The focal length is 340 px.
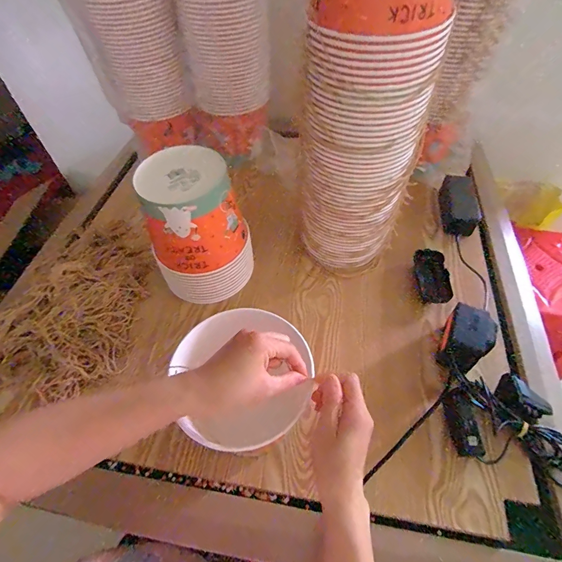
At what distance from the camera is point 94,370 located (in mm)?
517

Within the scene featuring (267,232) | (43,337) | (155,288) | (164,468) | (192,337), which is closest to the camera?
(192,337)

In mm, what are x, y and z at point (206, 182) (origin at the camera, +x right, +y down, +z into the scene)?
(-103, -136, 472)

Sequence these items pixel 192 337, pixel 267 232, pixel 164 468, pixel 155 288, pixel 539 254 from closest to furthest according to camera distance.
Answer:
pixel 192 337, pixel 164 468, pixel 155 288, pixel 267 232, pixel 539 254

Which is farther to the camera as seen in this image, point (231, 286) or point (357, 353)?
point (231, 286)

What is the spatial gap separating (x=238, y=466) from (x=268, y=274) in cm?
31.1

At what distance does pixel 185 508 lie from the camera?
0.484 m

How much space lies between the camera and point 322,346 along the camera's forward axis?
1.788ft

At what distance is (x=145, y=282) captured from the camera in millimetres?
618

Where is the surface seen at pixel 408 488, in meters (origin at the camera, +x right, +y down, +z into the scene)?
(0.159, 0.258, 0.426)

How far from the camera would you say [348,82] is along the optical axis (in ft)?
1.256

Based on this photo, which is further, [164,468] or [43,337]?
[43,337]

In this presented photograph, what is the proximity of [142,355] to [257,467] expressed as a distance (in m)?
0.244

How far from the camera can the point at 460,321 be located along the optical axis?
19.67 inches

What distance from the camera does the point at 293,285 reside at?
615mm

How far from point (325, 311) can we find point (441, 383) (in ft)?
0.667

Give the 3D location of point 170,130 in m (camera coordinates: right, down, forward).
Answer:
(-0.246, -0.336, 0.762)

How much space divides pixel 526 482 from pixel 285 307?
1.293 ft

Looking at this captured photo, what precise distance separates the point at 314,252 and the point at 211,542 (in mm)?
463

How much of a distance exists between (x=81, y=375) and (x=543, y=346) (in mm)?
738

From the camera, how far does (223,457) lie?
0.462 metres

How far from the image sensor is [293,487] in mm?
433

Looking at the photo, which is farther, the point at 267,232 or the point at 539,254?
the point at 539,254
